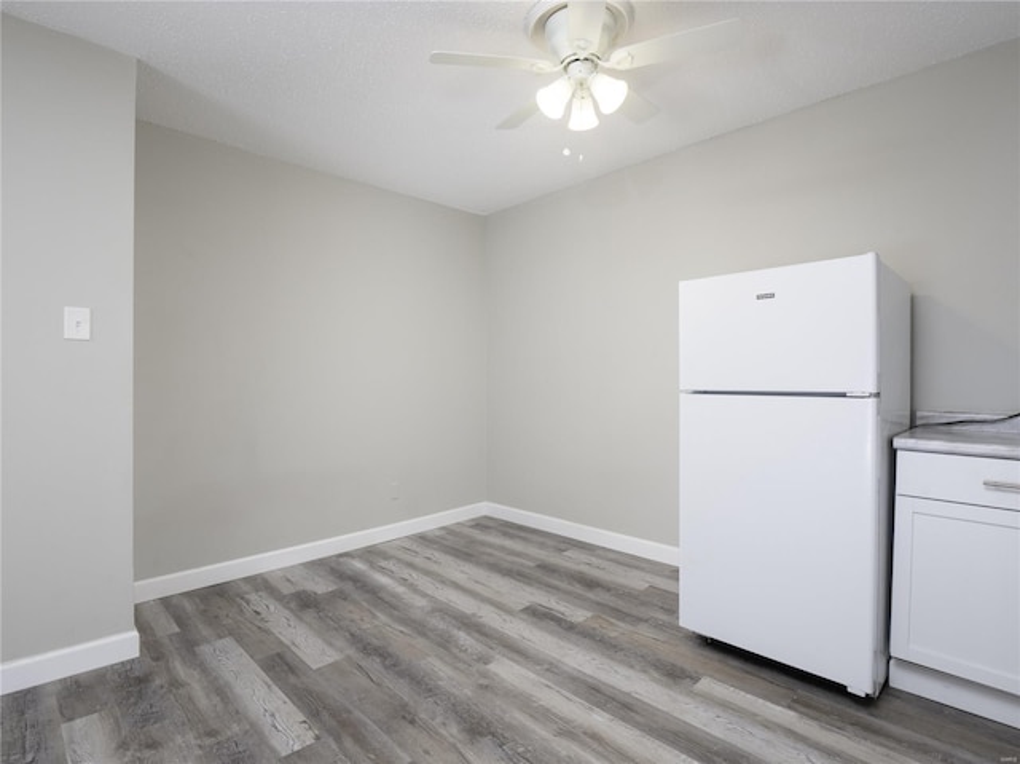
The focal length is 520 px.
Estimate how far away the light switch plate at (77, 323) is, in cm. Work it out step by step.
Endpoints: (77, 306), (77, 340)
True span ≈ 12.8 cm
Apparent span = 340 − 306 = 34 px
Distance from the camera = focal length × true span ÷ apparent span = 520 × 12.8 ÷ 34 = 195.8 cm
